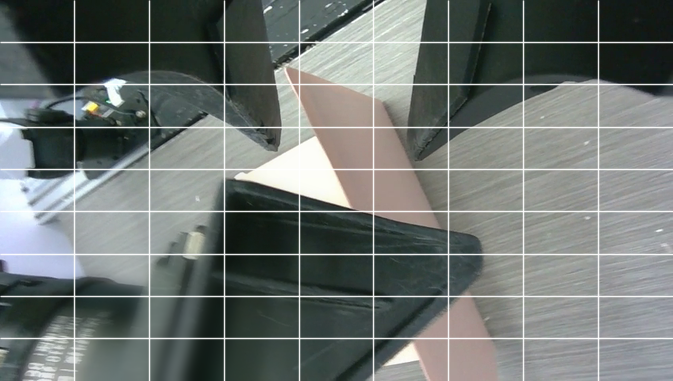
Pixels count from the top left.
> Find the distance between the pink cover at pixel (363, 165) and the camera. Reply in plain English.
Roughly 10.6 in from the viewpoint.
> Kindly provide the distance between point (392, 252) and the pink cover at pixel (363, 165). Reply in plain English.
6.8 in or so.
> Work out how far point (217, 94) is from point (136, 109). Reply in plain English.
I'd say 20.8 in.
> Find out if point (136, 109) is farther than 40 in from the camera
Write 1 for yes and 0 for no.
0
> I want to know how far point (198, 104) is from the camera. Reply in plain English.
It's roughly 3.5 in from the lens.
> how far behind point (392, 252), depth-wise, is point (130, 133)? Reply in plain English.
That's about 17.0 in.
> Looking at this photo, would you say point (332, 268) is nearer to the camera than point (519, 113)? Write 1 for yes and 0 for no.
1
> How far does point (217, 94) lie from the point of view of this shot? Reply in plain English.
Maybe 3.1 in.
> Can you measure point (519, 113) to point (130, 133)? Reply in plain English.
Roughly 21.2 in.
